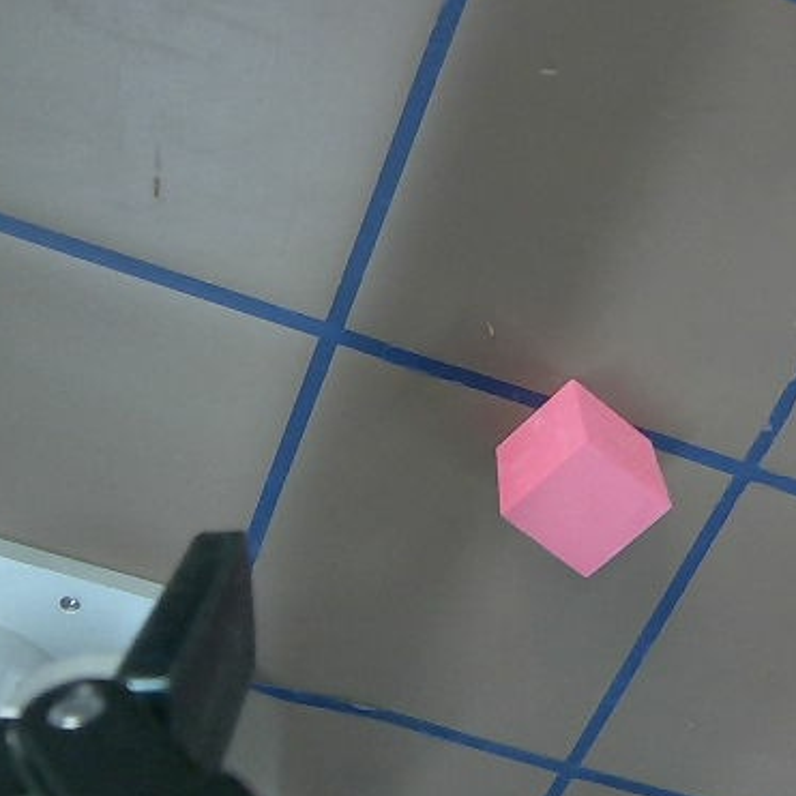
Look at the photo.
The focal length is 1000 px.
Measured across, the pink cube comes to 7.9 centimetres.
